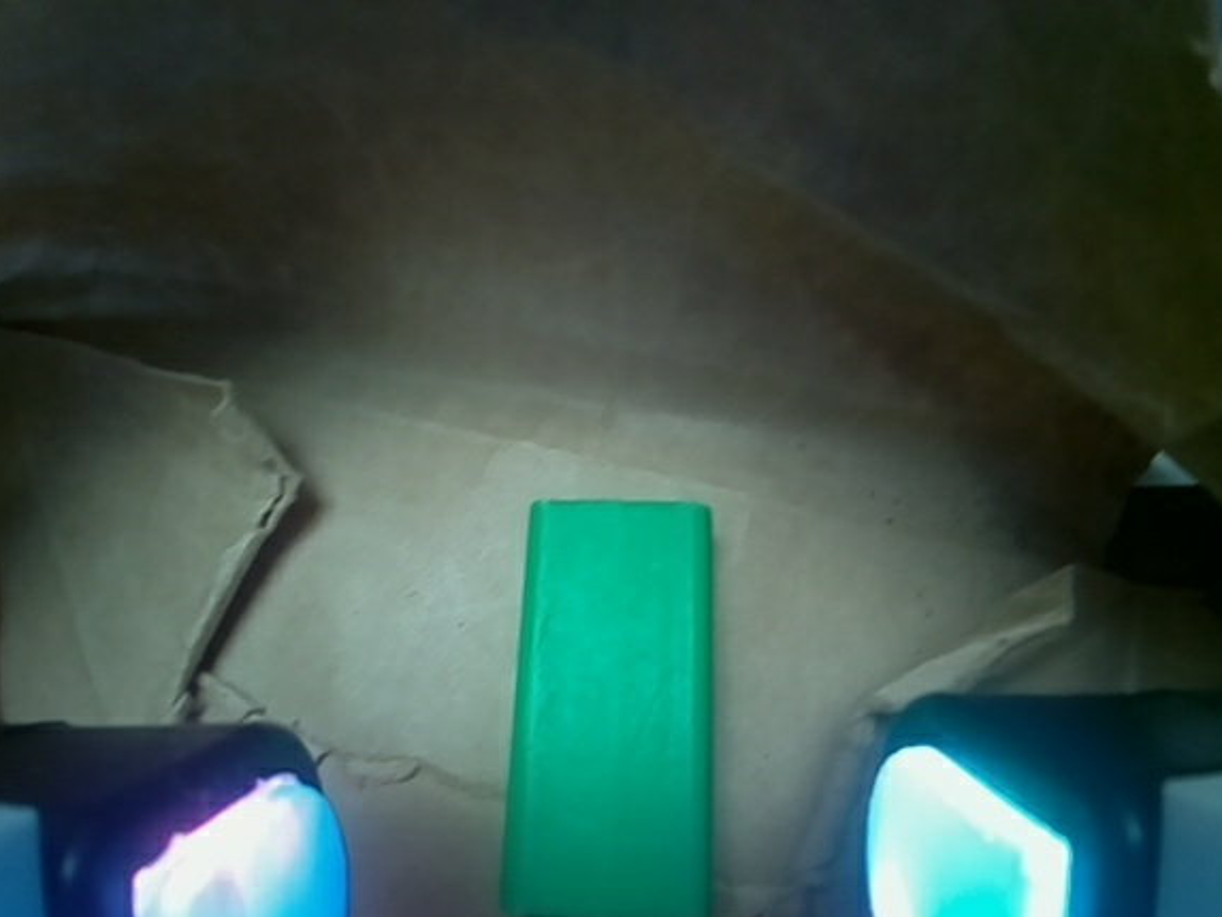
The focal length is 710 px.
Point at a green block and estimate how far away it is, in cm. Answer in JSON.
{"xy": [608, 800], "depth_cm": 10.1}
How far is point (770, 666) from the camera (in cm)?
11.9
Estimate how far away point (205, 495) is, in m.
0.13
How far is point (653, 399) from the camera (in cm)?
13.3
